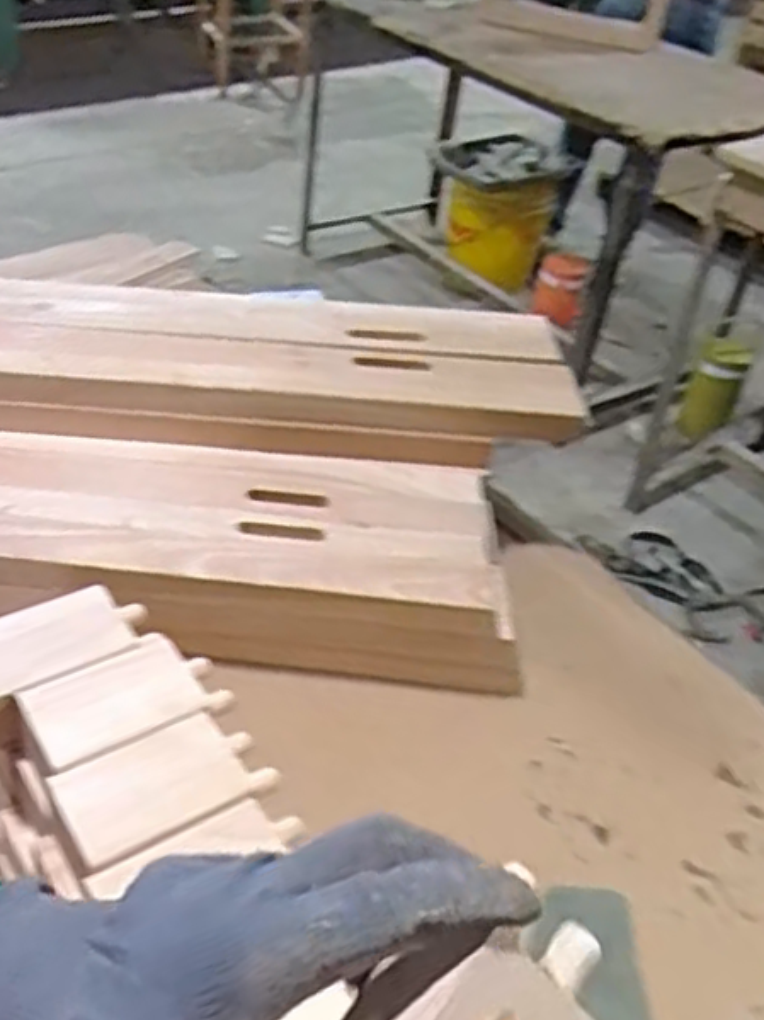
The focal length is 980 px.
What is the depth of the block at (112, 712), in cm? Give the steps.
Opposite edges: (26, 743), (205, 664)
Actual span ≈ 9.7 cm
Span in the image = sqrt((205 - 26)^2 + (743 - 664)^2) = 196 px
Depth = focal length * actual span / span in the image = 980 * 9.7 / 196 = 48.5 cm
